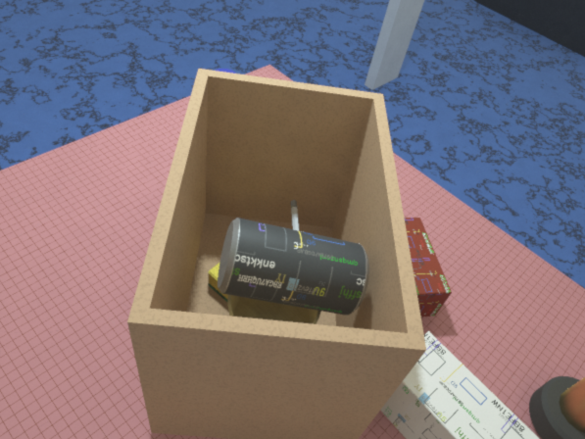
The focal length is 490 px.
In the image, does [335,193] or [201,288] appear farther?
[335,193]

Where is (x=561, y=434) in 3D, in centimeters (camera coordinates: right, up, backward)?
(27.7, -22.1, -50.6)

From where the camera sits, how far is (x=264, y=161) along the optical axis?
1.948ft

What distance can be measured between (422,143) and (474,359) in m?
1.494

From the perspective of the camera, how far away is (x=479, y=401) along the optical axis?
469mm

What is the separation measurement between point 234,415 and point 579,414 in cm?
34.8

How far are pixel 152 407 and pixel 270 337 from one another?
17.1cm

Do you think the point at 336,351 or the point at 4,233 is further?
the point at 4,233

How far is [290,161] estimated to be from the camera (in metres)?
0.593

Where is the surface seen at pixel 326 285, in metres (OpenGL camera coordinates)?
(0.029, -0.055, -0.409)

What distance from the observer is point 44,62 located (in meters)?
1.960

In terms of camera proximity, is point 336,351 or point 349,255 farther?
point 349,255

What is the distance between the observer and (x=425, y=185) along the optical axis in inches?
30.53

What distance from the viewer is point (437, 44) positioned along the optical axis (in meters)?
2.539

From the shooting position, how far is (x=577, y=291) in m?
0.678

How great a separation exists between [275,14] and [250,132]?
2.165m

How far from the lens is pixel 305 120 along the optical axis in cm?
54.6
